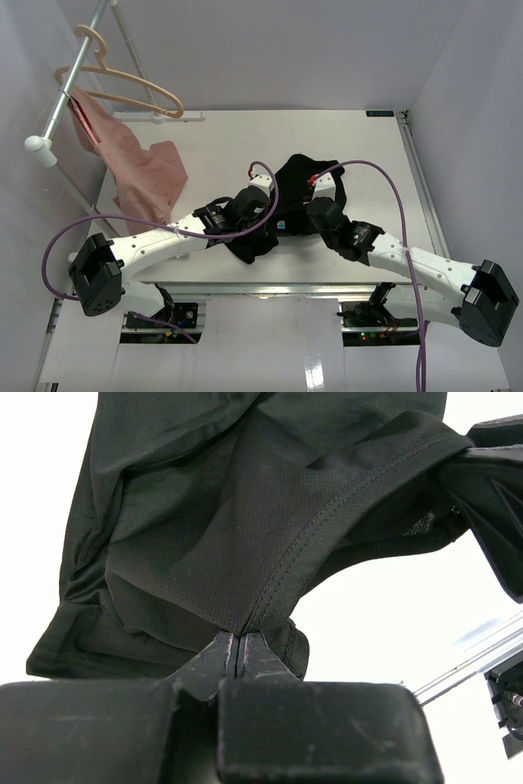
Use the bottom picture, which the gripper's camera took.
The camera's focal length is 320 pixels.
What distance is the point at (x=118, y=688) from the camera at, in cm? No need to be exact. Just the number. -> 3
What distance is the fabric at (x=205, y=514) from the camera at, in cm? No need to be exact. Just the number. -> 24
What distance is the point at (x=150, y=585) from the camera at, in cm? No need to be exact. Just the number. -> 20
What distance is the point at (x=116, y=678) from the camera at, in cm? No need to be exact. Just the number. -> 24
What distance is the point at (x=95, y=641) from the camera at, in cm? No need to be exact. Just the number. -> 24
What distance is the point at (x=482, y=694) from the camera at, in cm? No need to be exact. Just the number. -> 33
